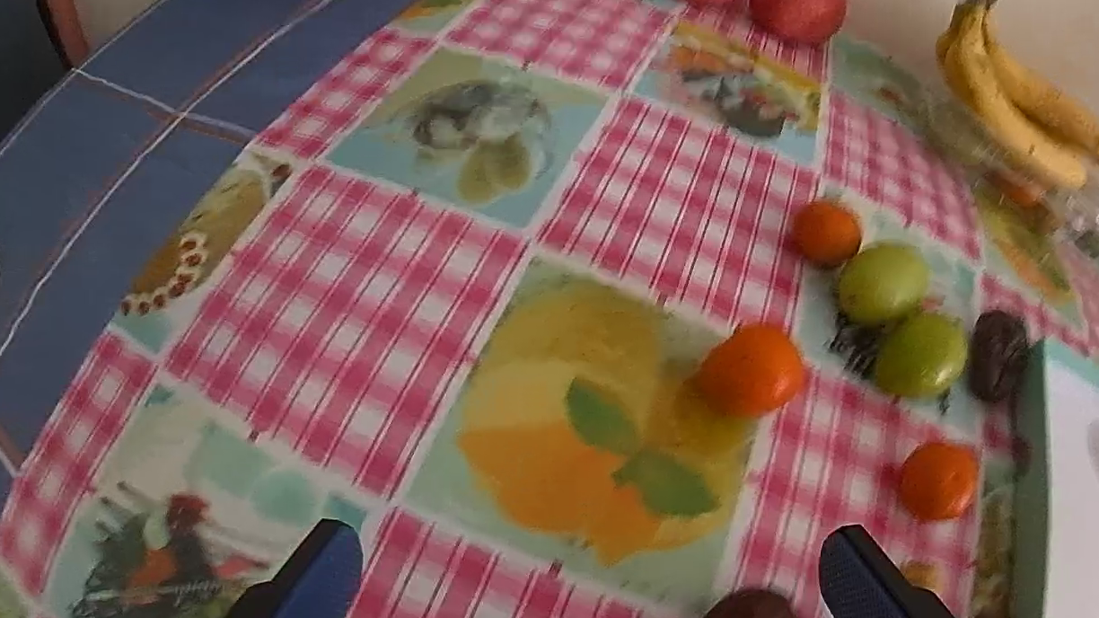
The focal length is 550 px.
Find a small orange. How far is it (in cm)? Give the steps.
Location: (748, 373)
Edges: (711, 406), (791, 342)
Span in the image = √((791 - 711)² + (406 - 342)²) = 102 px
Real span ≈ 3.8 cm
Depth = focal length × real span / span in the image = 550 × 3.8 / 102 = 20.5 cm
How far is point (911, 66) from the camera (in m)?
0.399
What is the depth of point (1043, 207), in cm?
30.7
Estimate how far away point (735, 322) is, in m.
0.235
